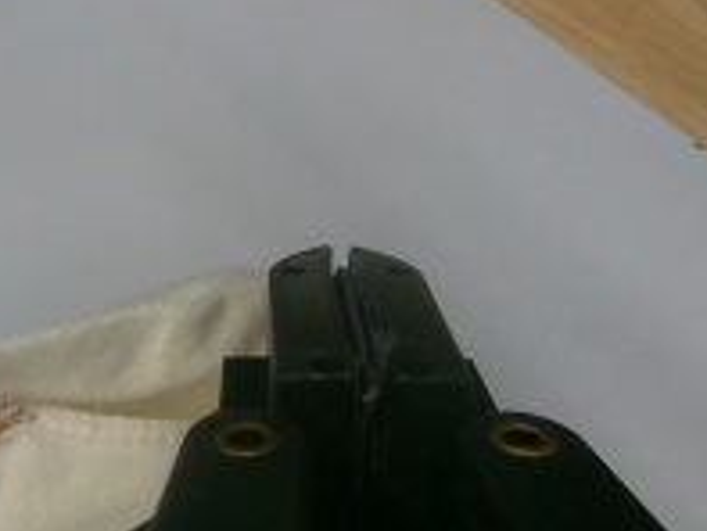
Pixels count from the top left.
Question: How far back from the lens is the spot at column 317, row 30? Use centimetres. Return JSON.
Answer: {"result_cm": 26.7}

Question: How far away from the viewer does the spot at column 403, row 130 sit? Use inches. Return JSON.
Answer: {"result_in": 9.8}

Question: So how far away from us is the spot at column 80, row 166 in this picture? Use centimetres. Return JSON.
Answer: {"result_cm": 23.1}

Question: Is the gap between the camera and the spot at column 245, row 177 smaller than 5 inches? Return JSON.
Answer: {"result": false}

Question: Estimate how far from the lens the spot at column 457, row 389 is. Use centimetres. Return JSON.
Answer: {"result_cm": 8.0}

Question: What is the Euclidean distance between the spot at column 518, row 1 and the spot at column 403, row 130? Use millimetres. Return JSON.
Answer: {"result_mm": 97}

